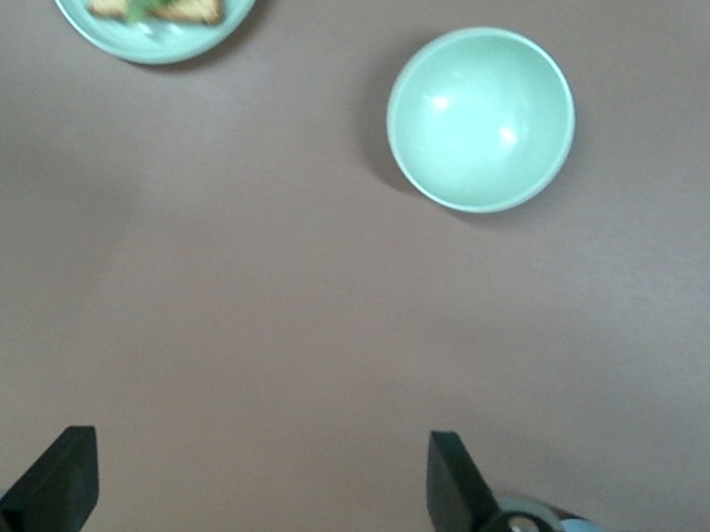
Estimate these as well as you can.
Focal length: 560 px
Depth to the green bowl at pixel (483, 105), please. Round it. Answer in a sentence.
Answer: The green bowl at pixel (483, 105) appears at a camera distance of 0.46 m.
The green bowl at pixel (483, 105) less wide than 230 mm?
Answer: Yes
